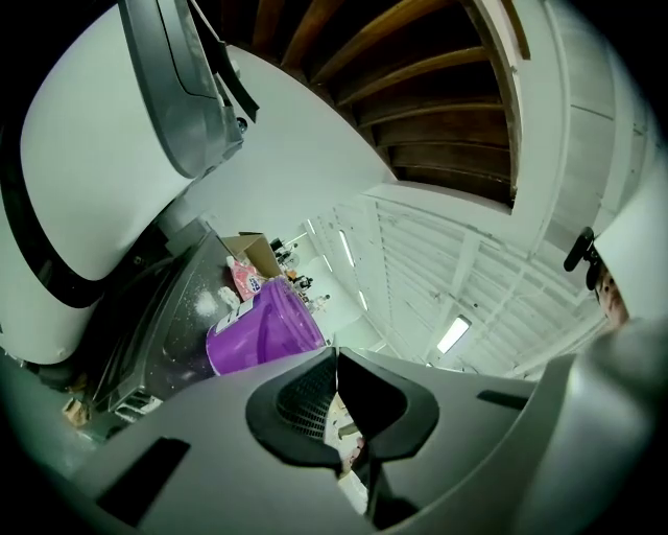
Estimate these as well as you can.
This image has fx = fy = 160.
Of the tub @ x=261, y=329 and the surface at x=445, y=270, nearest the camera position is the tub @ x=261, y=329.
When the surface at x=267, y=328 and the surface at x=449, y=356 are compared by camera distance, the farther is the surface at x=449, y=356.
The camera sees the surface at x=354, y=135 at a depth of 1.20 m.
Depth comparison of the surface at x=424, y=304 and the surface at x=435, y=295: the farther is the surface at x=424, y=304.
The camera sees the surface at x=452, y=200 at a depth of 1.08 m.
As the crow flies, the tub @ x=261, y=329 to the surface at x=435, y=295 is 2.20 m.
